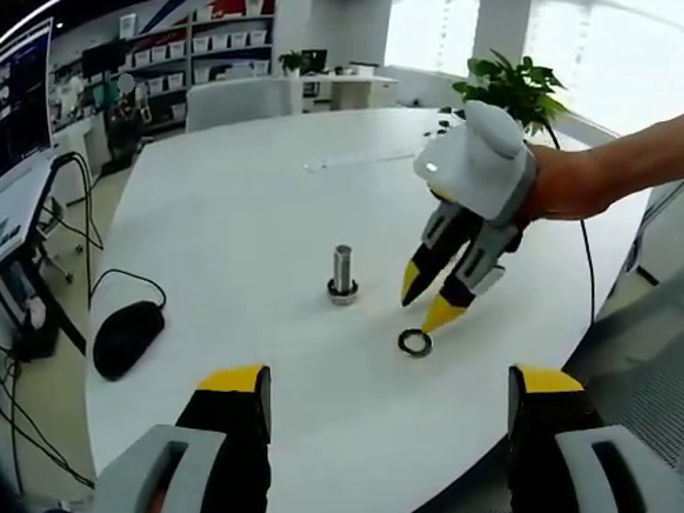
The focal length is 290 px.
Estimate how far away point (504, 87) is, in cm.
83.8
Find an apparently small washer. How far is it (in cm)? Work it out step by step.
Pixel: (404, 335)
Edge pixels: (400, 333), (430, 351)
Apparent size = √((430 - 400)² + (351 - 333)²) = 35 px
Physical size ≈ 3.6 cm
Distance from the camera = focal length · physical size / apparent size = 290 · 3.6 / 35 = 29.8 cm
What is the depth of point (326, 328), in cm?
29.4
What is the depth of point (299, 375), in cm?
24.4
